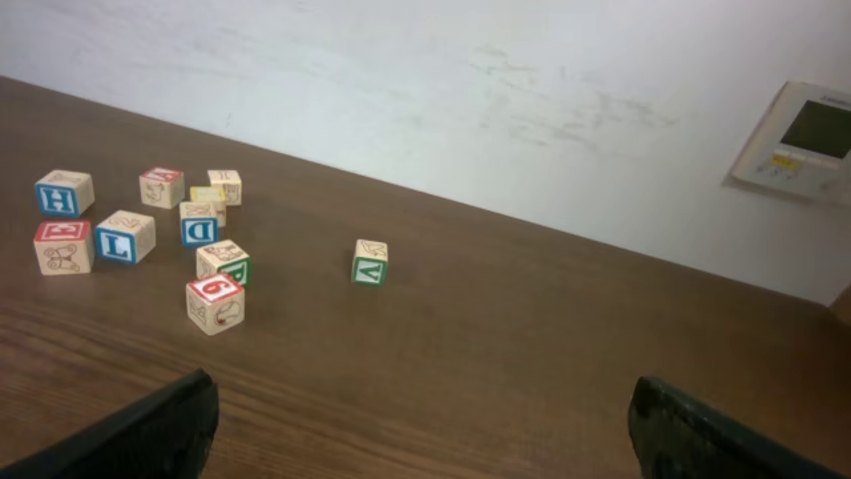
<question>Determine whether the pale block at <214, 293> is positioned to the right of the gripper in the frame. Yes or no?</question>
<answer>no</answer>
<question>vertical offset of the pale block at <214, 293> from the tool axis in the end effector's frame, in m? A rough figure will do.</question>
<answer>down 0.09 meters</answer>
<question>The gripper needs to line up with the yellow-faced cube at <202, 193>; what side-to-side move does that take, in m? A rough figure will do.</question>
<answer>left 0.22 meters</answer>
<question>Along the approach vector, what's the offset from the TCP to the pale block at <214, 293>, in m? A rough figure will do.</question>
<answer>0.19 meters</answer>
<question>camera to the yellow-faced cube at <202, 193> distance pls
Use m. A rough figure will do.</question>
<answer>0.42 meters</answer>
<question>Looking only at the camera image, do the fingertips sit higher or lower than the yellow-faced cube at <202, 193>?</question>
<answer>lower</answer>
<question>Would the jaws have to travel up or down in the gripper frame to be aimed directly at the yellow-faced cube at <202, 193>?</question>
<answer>down</answer>
